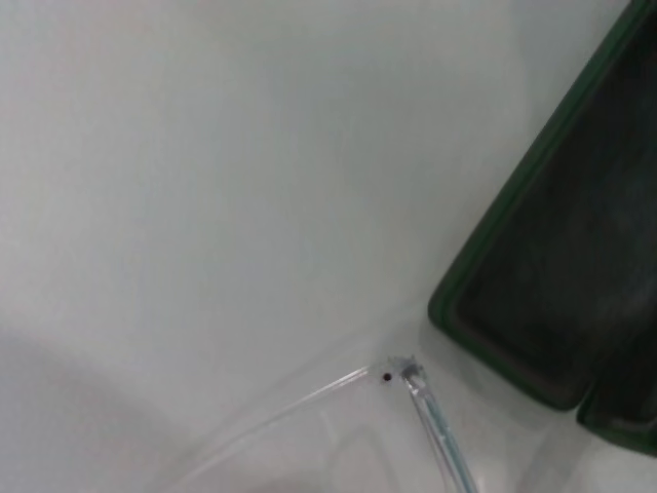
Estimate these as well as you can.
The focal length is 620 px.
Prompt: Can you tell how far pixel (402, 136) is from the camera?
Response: 0.232 m

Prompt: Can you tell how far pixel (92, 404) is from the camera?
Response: 0.213 m

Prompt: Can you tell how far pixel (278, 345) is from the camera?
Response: 0.225 m

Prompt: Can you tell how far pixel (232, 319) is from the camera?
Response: 0.221 m

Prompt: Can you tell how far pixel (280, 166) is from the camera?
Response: 0.224 m

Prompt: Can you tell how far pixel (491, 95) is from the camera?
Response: 0.239 m

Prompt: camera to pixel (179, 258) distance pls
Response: 0.217 m

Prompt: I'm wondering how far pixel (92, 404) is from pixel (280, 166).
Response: 0.104 m

